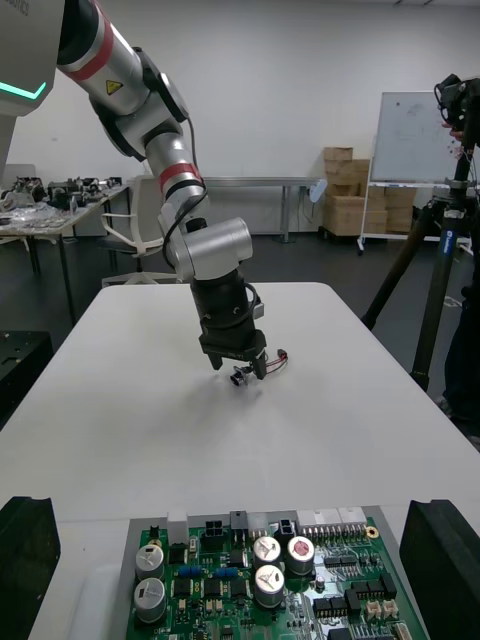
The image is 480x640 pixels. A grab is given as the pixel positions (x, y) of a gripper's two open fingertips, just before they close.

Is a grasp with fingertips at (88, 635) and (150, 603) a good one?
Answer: No

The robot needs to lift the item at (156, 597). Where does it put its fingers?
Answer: [[111, 616], [190, 596]]

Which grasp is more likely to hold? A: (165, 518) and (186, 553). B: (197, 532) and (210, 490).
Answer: A

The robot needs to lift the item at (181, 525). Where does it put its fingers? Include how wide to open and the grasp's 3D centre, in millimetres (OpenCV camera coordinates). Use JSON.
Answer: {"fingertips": [[156, 539], [200, 529]], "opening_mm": 30, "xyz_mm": [-39, 150, 275]}

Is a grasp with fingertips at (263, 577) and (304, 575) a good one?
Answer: No

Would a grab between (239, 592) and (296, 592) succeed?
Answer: Yes

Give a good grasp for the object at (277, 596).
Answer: [[242, 605], [317, 542]]

